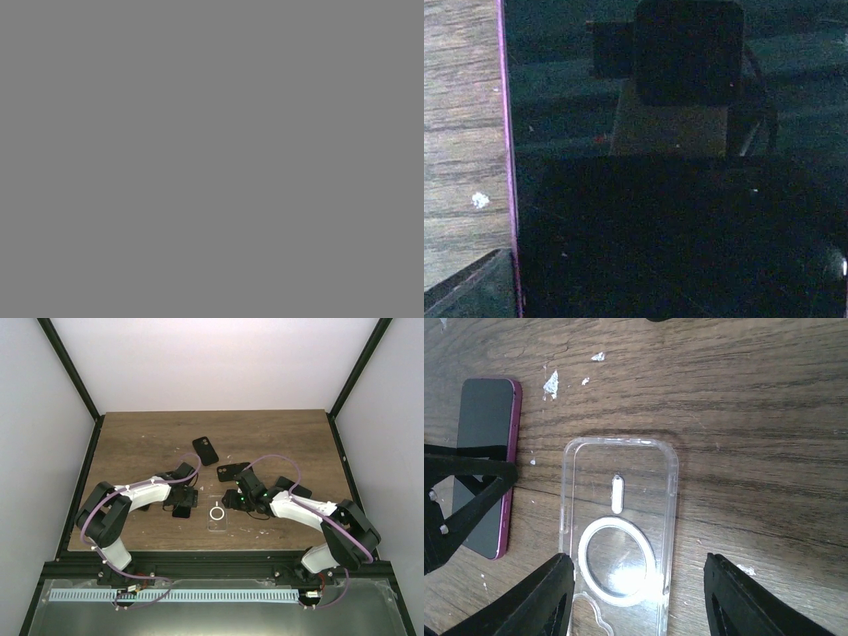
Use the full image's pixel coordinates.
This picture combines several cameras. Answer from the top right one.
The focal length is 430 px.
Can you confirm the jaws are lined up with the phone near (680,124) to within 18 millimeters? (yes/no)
No.

